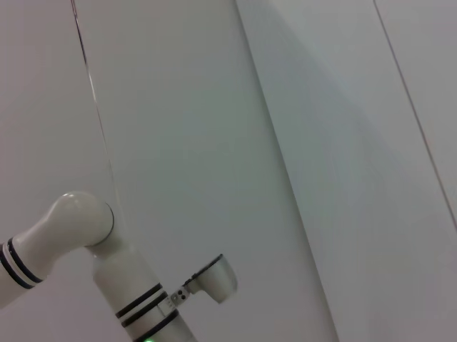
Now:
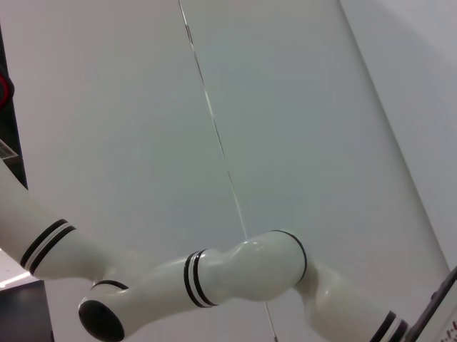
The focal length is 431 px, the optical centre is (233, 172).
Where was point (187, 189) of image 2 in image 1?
[59, 179]
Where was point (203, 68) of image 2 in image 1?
[86, 48]
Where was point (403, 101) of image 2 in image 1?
[284, 104]
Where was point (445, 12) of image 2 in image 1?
[323, 23]
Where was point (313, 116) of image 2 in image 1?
[200, 111]
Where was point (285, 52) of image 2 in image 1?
[176, 42]
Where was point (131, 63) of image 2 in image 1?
[1, 35]
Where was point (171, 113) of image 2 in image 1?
[45, 94]
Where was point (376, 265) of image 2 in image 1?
[250, 259]
